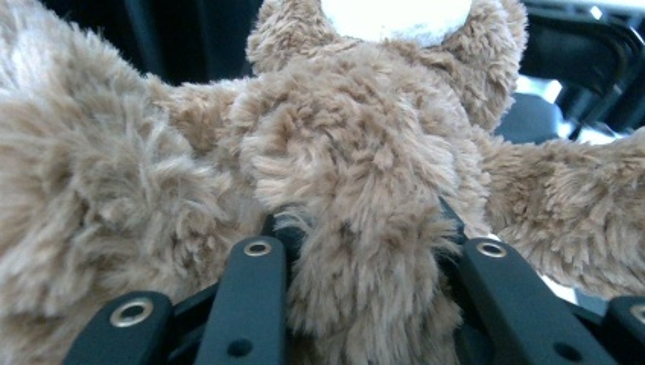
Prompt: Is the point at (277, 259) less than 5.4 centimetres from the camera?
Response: No

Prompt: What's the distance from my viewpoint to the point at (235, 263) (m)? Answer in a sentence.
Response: The point at (235, 263) has a depth from the camera of 0.067 metres.

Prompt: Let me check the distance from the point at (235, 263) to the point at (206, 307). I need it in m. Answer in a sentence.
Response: The 3D distance between the point at (235, 263) and the point at (206, 307) comes to 0.011 metres.

